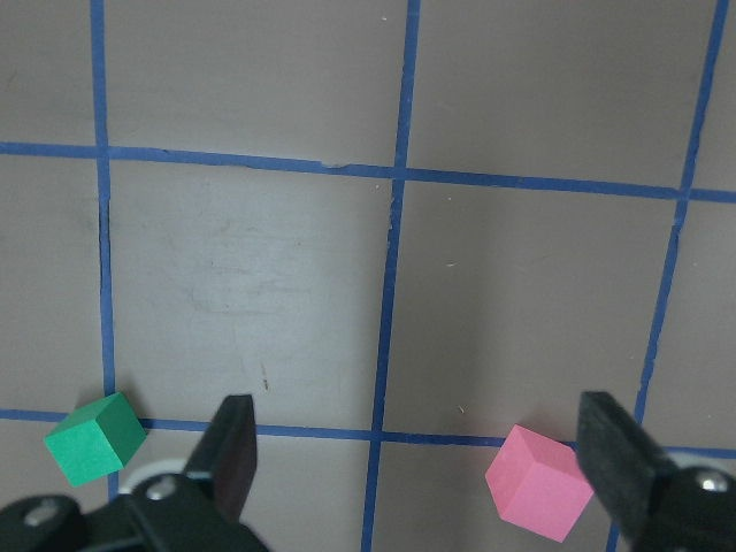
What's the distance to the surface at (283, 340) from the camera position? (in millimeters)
Looks like 465 millimeters.
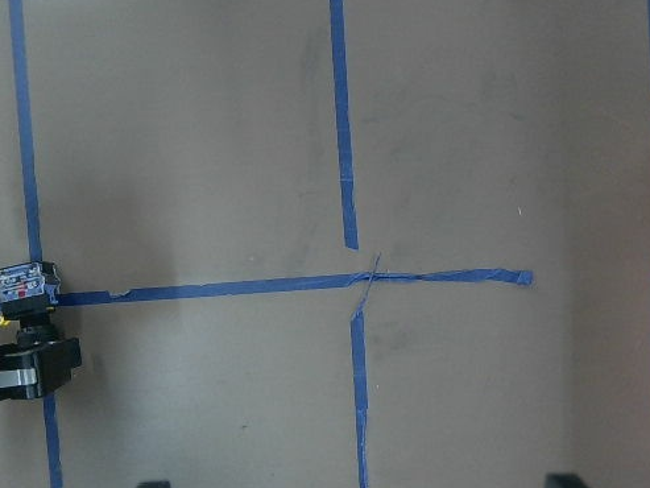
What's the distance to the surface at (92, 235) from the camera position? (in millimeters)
Looks like 463 millimeters.
